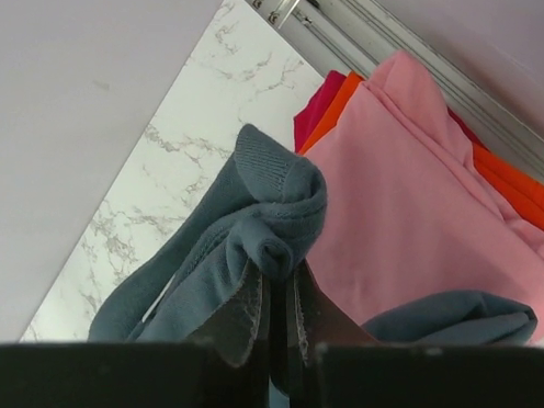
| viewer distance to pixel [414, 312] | 0.238 m |
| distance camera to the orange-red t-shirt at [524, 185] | 0.267 m |
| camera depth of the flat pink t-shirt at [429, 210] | 0.275 m |
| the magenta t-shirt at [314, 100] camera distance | 0.389 m |
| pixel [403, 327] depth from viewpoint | 0.236 m |
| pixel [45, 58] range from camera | 0.404 m |
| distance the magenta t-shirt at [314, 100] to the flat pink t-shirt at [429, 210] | 0.163 m |
